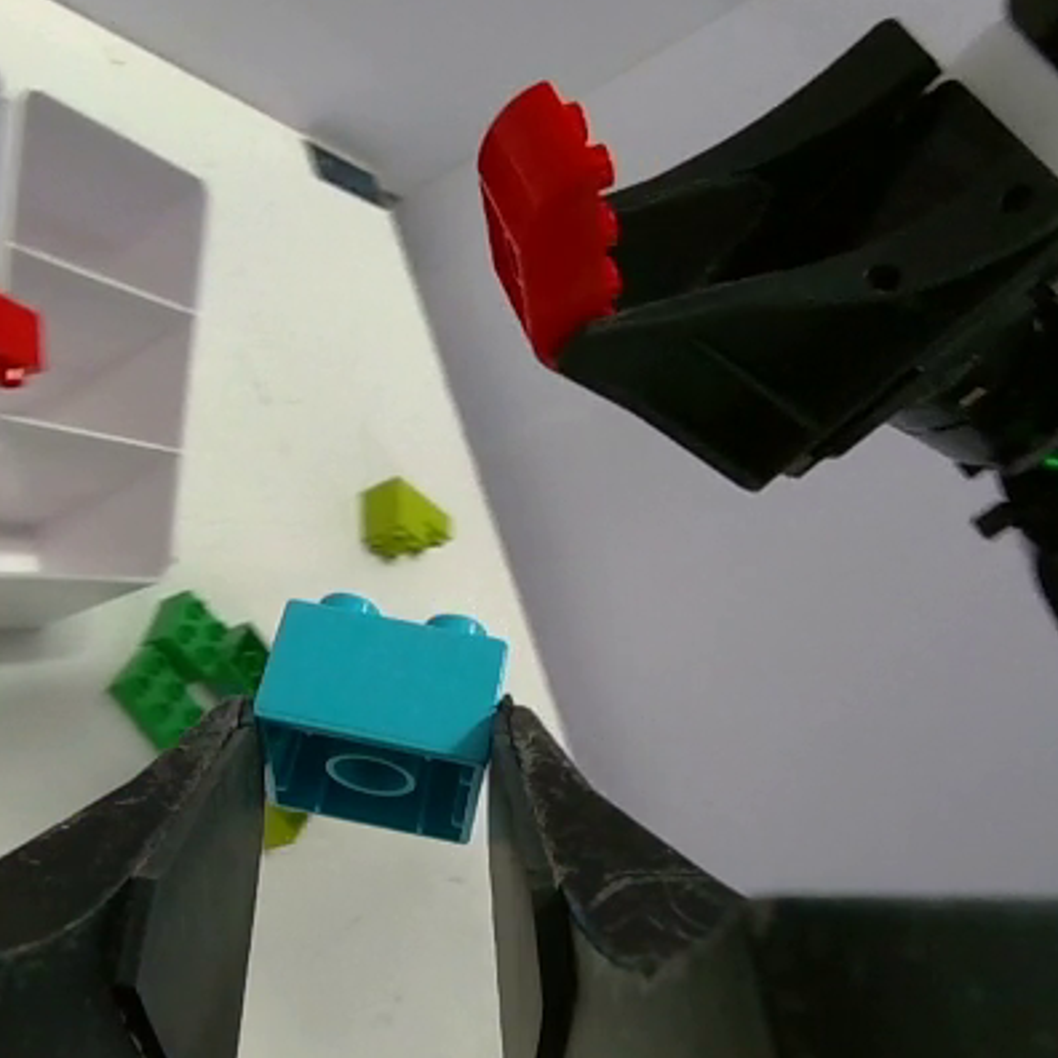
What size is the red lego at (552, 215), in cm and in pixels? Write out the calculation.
Real size ≈ 5.5 cm
Endpoints: (534, 87), (570, 338)
Apparent size = sqrt((570 - 534)^2 + (338 - 87)^2) = 254 px
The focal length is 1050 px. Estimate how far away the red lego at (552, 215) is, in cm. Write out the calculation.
Distance from the camera = focal length * real size / apparent size = 1050 * 5.5 / 254 = 22.7 cm
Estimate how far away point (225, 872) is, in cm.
11.2
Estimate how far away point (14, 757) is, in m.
0.42
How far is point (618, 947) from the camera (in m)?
0.07
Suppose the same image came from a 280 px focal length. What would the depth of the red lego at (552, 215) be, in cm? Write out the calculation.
Distance from the camera = focal length * real size / apparent size = 280 * 5.5 / 254 = 6.1 cm
